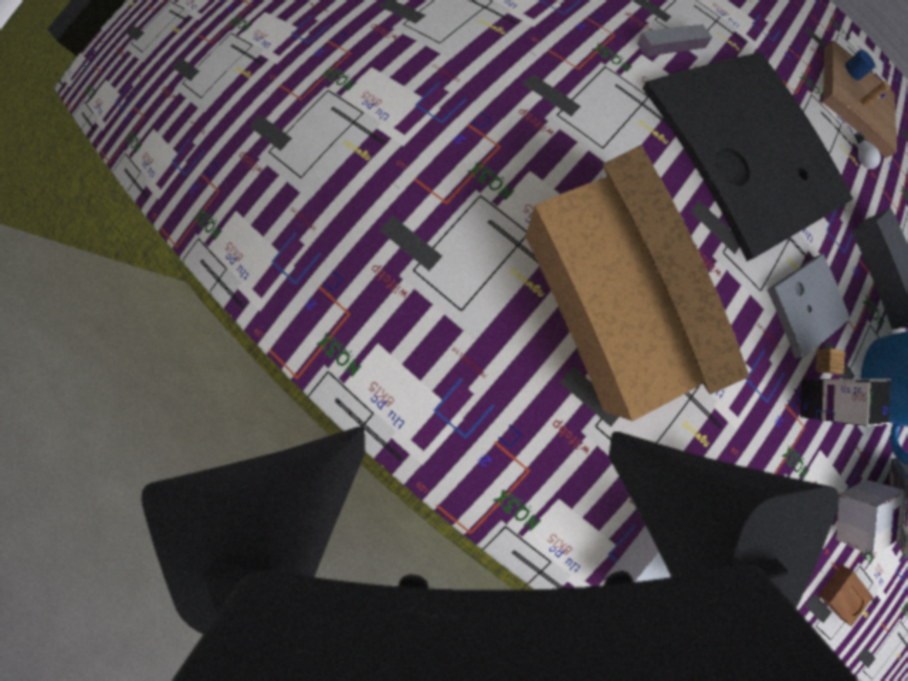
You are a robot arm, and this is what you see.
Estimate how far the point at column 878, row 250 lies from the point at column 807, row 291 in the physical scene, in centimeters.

10.8

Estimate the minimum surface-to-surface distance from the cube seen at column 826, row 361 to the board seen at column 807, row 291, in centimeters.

0.7

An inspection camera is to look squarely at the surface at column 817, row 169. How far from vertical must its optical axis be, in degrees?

0

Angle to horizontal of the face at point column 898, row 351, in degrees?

88

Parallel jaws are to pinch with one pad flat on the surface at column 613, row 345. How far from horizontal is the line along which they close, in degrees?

90

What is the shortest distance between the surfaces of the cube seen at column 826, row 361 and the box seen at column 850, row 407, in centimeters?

0.5

